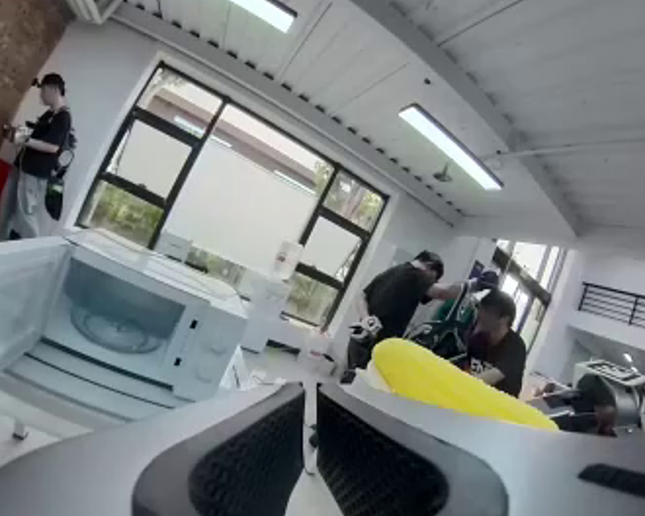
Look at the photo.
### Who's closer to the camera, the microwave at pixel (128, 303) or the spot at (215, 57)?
the microwave at pixel (128, 303)

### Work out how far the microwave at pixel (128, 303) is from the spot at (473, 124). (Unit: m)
2.80 m

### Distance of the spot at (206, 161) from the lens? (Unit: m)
3.38 m

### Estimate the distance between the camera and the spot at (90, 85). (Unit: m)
2.42 m

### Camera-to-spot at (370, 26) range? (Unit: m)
1.57 m

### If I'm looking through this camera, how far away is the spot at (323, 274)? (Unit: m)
4.26 m

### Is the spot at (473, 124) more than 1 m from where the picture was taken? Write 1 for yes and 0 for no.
1

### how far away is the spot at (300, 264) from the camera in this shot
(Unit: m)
4.10 m

